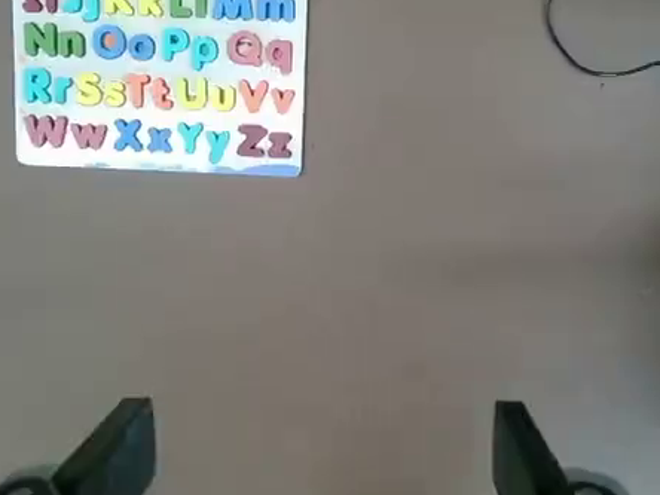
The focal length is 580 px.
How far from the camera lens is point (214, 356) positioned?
648 mm

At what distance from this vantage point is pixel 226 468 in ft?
2.212

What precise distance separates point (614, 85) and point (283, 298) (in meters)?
0.409

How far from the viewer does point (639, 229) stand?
58.9cm

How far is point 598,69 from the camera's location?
1.841ft

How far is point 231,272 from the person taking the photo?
0.628 metres

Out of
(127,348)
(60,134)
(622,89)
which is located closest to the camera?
(622,89)

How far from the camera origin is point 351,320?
0.630 meters

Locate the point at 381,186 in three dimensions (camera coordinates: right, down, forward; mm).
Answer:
(54, -64, 600)

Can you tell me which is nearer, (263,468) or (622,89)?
(622,89)

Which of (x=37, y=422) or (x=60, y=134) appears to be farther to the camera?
(x=37, y=422)

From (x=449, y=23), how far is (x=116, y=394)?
54.0cm

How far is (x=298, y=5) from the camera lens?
567mm

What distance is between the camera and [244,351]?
25.39 inches

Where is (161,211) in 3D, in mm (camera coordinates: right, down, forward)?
(-179, -38, 620)

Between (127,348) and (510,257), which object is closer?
(510,257)

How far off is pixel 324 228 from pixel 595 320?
30.8 cm

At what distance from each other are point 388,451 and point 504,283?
0.756 feet

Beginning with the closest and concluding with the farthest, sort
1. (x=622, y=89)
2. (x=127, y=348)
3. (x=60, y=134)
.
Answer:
(x=622, y=89)
(x=60, y=134)
(x=127, y=348)

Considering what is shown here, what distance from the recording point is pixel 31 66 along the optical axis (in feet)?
1.963

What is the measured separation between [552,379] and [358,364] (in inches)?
8.38

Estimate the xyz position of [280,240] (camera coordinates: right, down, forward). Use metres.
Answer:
(-0.052, -0.008, 0.618)

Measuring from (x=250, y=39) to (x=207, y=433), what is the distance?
433 mm
